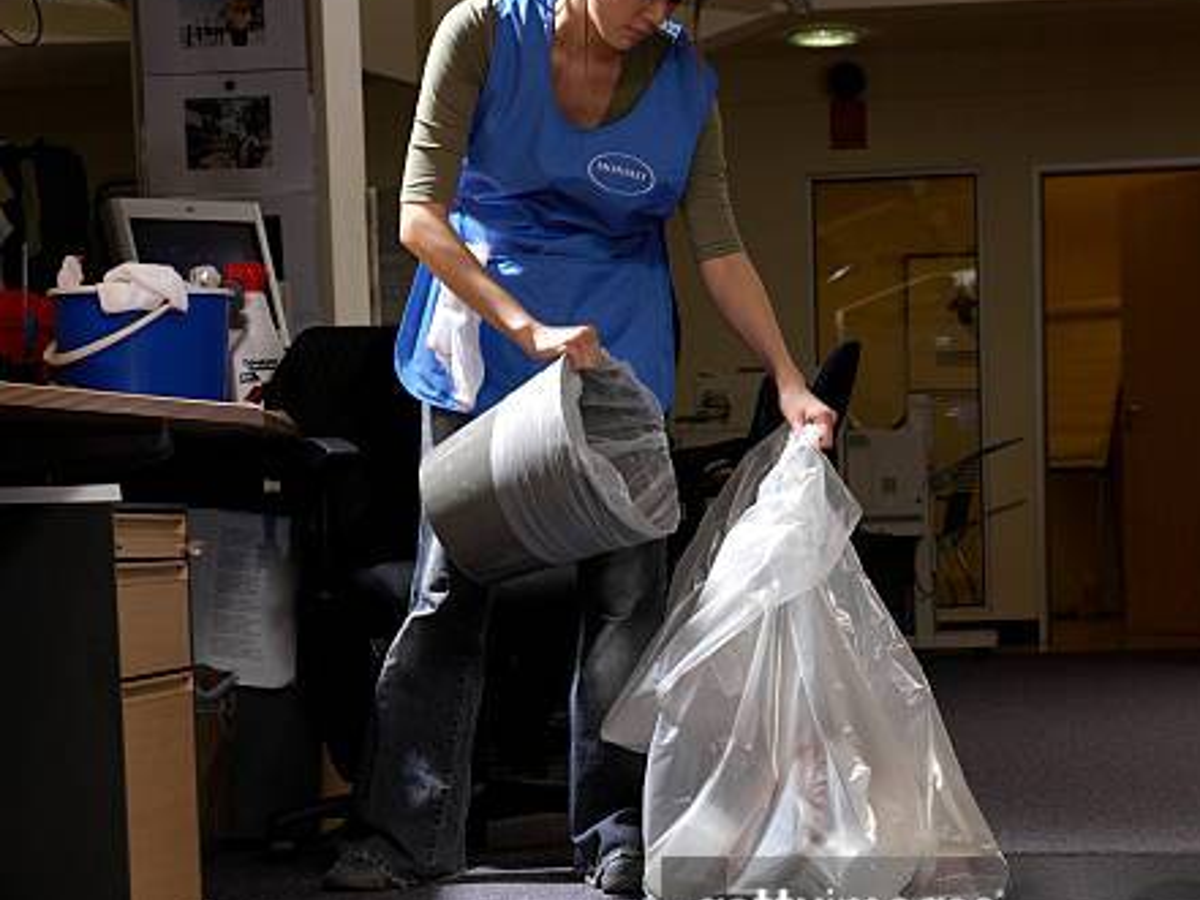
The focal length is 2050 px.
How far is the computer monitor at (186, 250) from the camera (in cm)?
349.0
